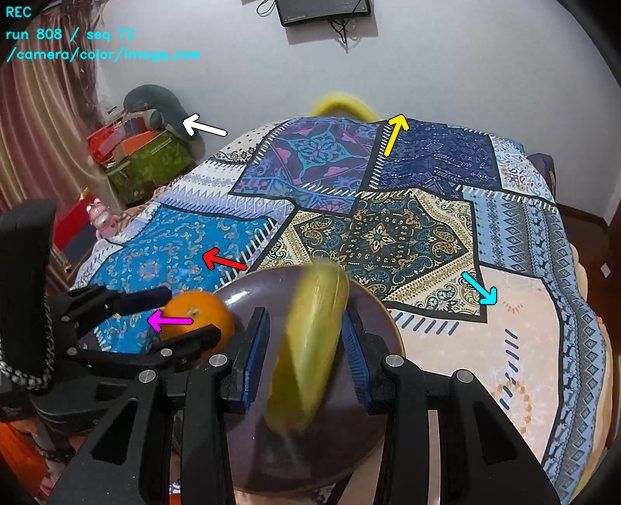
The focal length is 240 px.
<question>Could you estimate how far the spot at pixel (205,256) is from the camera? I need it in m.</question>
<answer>0.29</answer>
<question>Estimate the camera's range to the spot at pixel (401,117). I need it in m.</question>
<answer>0.94</answer>
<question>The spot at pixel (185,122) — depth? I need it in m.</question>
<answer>1.14</answer>
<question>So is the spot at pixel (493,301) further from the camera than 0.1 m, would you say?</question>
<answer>yes</answer>
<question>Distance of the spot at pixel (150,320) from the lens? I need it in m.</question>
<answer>0.22</answer>
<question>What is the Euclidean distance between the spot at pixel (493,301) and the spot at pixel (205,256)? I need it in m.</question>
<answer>0.32</answer>
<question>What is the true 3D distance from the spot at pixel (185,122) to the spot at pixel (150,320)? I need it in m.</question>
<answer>1.38</answer>
